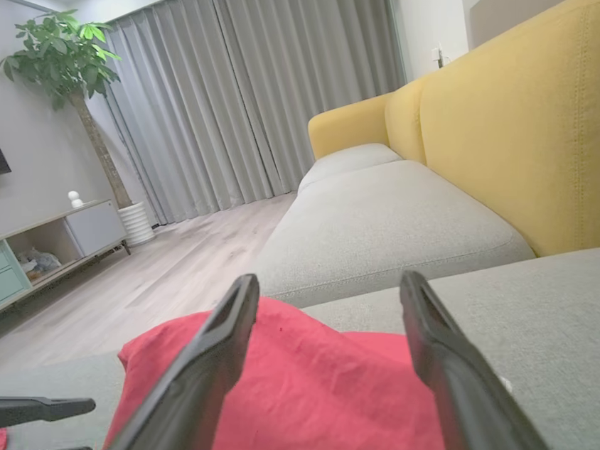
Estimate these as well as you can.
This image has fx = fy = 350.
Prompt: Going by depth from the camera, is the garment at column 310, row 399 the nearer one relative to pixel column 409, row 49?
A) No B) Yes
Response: B)

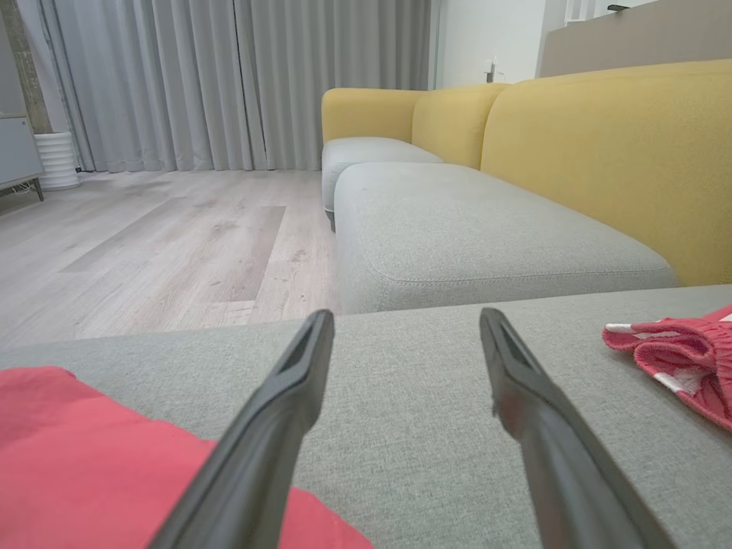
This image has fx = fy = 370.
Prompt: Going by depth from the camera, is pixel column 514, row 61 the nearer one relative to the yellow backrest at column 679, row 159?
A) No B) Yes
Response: A)

